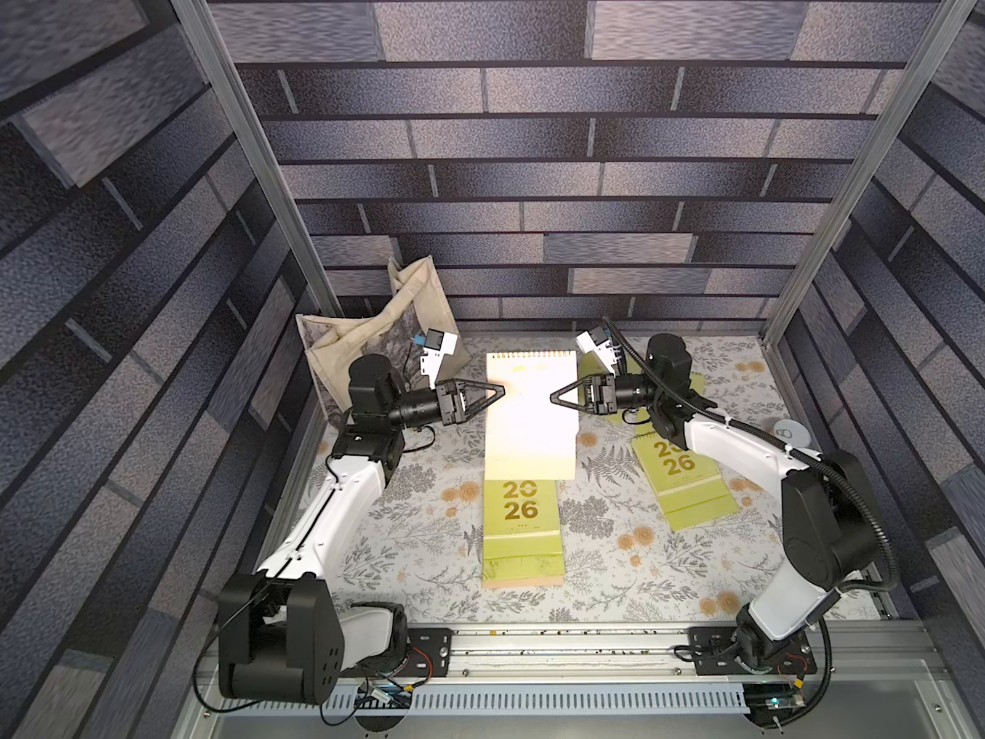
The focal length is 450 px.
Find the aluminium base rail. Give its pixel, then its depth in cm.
(478, 651), 77.3 cm
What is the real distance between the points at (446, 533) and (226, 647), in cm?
49.9
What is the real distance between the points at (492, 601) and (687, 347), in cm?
79.8
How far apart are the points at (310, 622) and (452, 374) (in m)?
0.782
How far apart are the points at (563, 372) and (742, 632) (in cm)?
47.6
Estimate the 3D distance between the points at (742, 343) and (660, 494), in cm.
53.7
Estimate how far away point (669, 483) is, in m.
0.950
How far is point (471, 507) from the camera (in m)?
0.925
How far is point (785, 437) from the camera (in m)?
0.967
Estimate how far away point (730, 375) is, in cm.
114.7
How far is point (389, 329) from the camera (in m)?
0.915
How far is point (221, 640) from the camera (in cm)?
40.8
